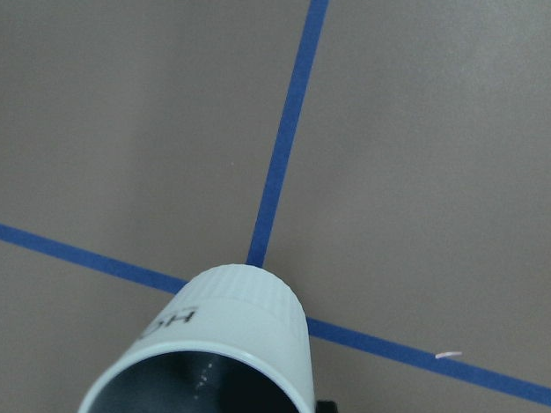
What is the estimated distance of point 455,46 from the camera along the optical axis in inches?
8.77

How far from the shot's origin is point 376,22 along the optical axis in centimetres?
22.6

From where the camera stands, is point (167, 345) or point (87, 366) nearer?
point (167, 345)

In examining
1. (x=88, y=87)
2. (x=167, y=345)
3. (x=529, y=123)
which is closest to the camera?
(x=167, y=345)

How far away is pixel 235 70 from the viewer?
236 mm

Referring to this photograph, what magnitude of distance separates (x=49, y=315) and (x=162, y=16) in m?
0.195

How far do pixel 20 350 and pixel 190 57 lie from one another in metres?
0.211

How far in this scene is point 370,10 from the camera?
22.6 cm

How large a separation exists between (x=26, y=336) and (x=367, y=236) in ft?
0.723

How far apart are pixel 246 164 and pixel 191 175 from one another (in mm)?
33

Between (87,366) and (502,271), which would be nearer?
(502,271)

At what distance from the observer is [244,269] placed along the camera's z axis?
186 millimetres

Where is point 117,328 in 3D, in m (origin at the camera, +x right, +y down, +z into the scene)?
(-0.097, 0.075, 0.251)

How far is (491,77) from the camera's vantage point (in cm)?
22.2

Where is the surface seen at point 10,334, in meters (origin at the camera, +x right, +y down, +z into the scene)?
(-0.168, 0.081, 0.258)

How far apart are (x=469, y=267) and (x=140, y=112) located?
210mm

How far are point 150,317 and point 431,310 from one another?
0.166 metres

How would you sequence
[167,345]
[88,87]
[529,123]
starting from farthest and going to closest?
1. [88,87]
2. [529,123]
3. [167,345]

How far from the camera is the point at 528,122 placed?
0.221 metres

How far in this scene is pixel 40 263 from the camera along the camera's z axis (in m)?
0.254

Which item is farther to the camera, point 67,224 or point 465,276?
point 67,224

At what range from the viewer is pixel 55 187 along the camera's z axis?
0.250 metres

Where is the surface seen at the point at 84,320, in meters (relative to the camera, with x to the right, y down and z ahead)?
(-0.118, 0.070, 0.253)
